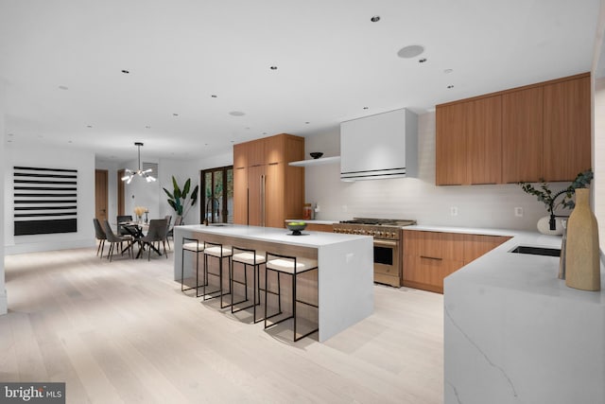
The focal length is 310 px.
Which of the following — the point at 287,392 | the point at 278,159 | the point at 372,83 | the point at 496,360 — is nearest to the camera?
the point at 496,360

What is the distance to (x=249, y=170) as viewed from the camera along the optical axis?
6781 mm

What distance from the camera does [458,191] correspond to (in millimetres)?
4410

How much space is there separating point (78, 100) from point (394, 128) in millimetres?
4426

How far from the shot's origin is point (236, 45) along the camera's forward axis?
2.69m

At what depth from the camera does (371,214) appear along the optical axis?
5375 millimetres

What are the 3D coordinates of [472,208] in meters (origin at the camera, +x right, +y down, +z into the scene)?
(2.37, 0.09, 4.27)

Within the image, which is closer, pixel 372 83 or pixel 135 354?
pixel 135 354

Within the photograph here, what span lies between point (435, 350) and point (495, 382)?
1503 mm

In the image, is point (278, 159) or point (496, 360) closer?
point (496, 360)

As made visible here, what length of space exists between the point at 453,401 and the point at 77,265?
22.8 ft

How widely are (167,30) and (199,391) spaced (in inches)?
106

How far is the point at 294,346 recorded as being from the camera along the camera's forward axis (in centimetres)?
267

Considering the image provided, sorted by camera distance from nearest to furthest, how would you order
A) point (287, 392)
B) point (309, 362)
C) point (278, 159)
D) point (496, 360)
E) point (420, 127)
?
point (496, 360) → point (287, 392) → point (309, 362) → point (420, 127) → point (278, 159)

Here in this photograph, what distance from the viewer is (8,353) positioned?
8.34ft

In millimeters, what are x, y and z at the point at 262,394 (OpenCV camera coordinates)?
(-264, 1262, 2014)

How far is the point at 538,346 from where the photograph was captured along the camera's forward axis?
1.15 metres

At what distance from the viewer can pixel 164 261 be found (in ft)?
21.1

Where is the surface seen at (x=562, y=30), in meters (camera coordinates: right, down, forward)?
(2.08, -1.37, 2.44)

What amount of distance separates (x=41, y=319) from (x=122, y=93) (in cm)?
273

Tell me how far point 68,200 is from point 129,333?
7263mm

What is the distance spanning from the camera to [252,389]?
207 centimetres

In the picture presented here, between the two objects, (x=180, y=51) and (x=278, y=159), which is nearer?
(x=180, y=51)
